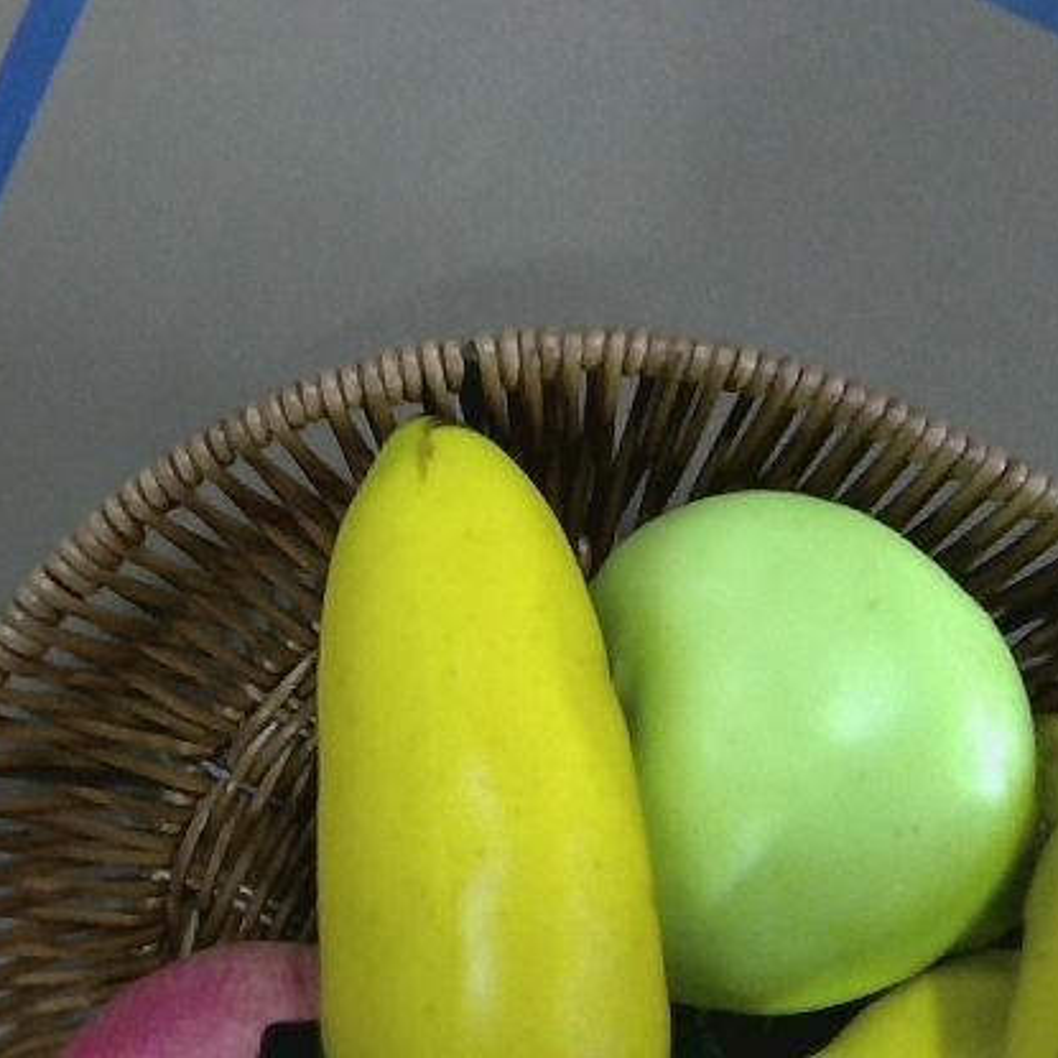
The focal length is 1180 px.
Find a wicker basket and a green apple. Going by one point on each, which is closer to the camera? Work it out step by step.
Wicker basket: at (75, 702), depth ≈ 20.3 cm
Green apple: at (814, 738), depth ≈ 14.7 cm
Depths: 14.7 < 20.3
Answer: green apple
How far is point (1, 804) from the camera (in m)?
0.201
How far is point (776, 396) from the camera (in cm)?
18.2
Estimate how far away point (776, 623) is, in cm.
15.3
